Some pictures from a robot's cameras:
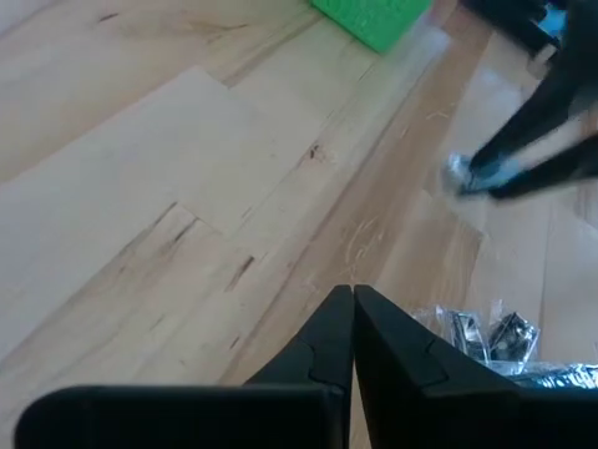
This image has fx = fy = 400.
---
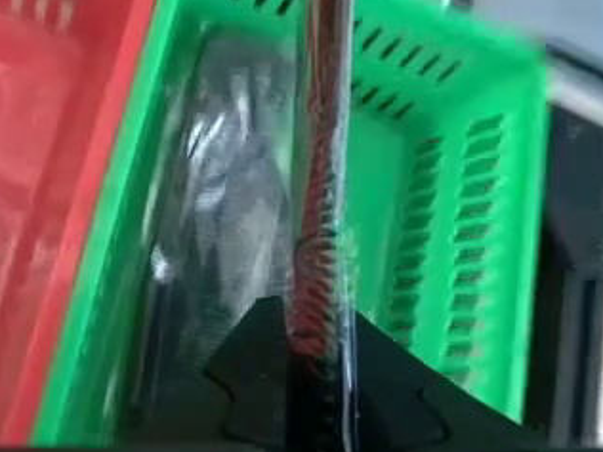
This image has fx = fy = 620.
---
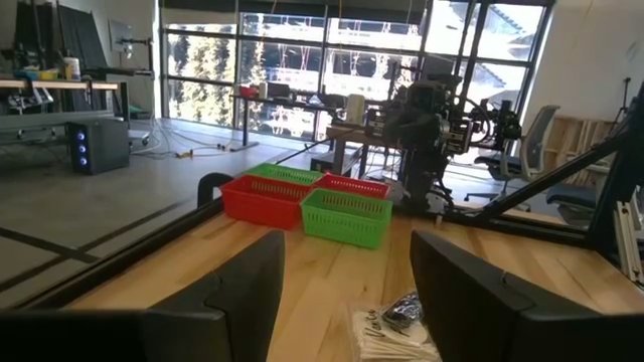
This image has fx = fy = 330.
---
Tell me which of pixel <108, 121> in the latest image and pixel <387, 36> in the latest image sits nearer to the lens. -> Pixel <108, 121> in the latest image
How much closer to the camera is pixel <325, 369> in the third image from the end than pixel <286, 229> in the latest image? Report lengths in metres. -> 0.518 metres
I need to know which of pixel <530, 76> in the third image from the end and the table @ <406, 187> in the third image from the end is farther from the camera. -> Pixel <530, 76> in the third image from the end
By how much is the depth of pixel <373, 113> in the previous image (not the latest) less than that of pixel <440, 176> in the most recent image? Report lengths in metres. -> 0.481 metres
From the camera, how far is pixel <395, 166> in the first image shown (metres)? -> 0.223 metres
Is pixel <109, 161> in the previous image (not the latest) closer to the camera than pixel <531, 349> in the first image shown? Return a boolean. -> True
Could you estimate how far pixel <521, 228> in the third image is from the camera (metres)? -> 0.672 metres
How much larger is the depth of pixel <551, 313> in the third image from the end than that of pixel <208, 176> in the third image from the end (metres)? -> 0.035 metres
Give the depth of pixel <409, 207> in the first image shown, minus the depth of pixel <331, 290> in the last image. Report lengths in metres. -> -0.217 metres
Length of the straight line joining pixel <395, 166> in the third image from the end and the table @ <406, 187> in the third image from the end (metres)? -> 0.014 metres
